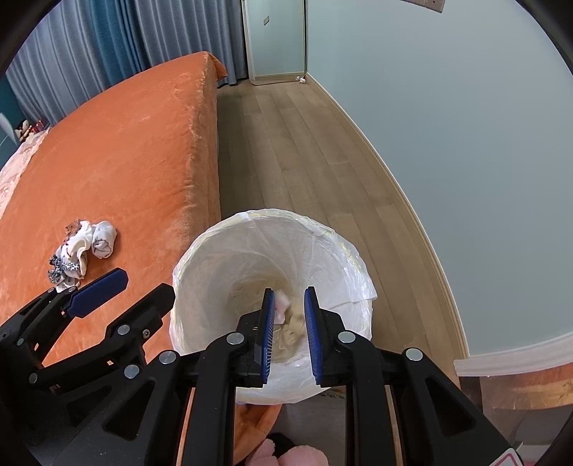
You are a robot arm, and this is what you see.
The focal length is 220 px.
orange bed visible?
yep
Find the depth of point (x=401, y=245). Answer in millimeters. Digits only.
879
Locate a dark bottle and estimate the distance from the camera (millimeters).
can't see any dark bottle
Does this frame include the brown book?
nope
Find a white bag and give the pixel.
(x=343, y=258)
Is the camera more than 300 millimetres away from the beige knotted cloth at (x=292, y=332)?
yep
How far back from the lens is point (x=137, y=238) (millimeters)? Digits only.
332
